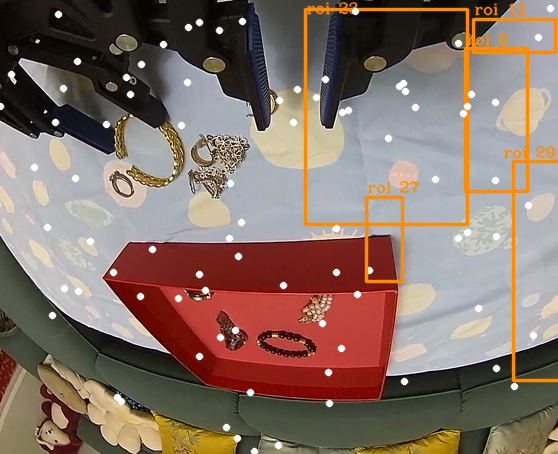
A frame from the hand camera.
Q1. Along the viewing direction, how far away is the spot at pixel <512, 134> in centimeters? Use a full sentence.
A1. Relative to the camera, the spot at pixel <512, 134> sits at a depth of 12.7 cm.

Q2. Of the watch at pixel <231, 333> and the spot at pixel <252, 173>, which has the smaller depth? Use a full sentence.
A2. Weighing the watch at pixel <231, 333> against the spot at pixel <252, 173> for camera distance, the nearer is the spot at pixel <252, 173>.

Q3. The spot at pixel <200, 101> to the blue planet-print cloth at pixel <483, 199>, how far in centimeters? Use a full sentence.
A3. The Euclidean distance from the spot at pixel <200, 101> to the blue planet-print cloth at pixel <483, 199> measures 19.6 cm.

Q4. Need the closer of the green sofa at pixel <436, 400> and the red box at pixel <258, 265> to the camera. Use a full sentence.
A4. Of the green sofa at pixel <436, 400> and the red box at pixel <258, 265>, the one in front from the camera's view is the red box.

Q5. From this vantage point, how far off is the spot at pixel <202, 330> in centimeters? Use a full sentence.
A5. From the viewpoint of this photo, the spot at pixel <202, 330> is 34.4 cm away.

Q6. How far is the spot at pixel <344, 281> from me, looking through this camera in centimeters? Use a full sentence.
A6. The distance between the lens and the spot at pixel <344, 281> is 17.2 cm.

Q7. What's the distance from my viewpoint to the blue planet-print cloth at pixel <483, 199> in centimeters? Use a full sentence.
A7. The z-distance from the camera to the blue planet-print cloth at pixel <483, 199> is 16.1 cm.

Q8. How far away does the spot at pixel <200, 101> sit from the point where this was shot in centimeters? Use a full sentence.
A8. Looking through the camera, the spot at pixel <200, 101> is about 15.6 cm away.

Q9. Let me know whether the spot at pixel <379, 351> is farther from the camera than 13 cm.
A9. yes

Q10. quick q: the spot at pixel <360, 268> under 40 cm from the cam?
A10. yes

